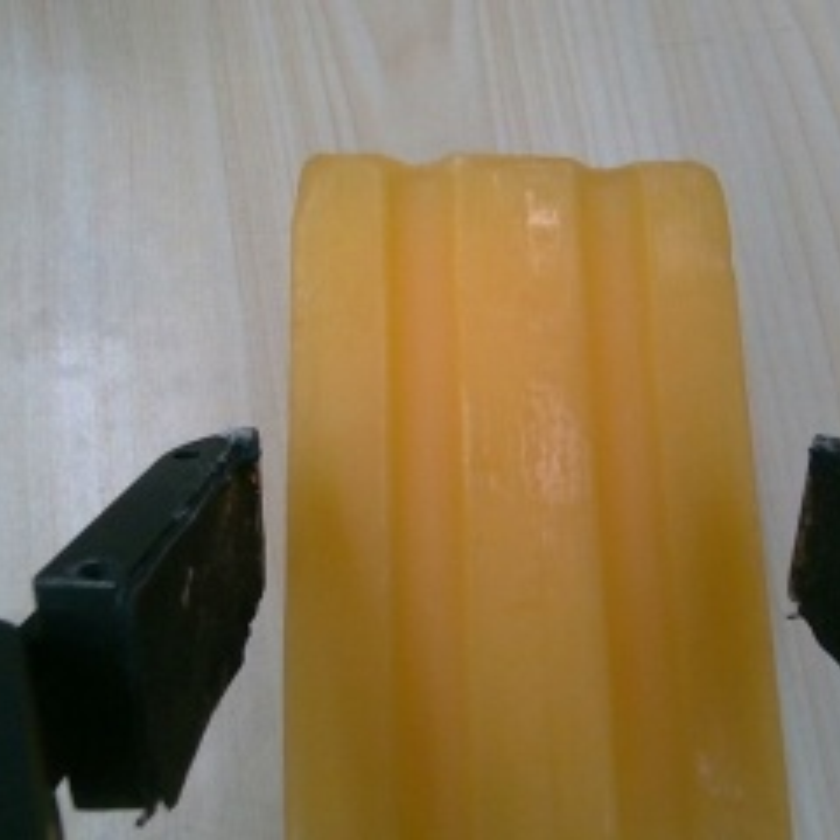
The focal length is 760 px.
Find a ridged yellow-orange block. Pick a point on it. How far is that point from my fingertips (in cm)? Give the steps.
Where the fingertips would meet: pixel (513, 463), depth ≈ 11.2 cm
Ridged yellow-orange block: pixel (530, 659), depth ≈ 10.7 cm
Forward = object depth - fingertip depth = 10.7 - 11.2 = -0.5 cm
Right of the fingertips ≈ 0.2 cm
Down from the fingertips ≈ 2.7 cm
Straight-line distance = sqrt(forward^2 + right^2 + down^2) = sqrt((-0.5)^2 + 0.2^2 + 2.7^2) = 2.8 cm
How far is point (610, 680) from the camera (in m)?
0.11
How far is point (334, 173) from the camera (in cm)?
12.0
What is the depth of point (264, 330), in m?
0.20
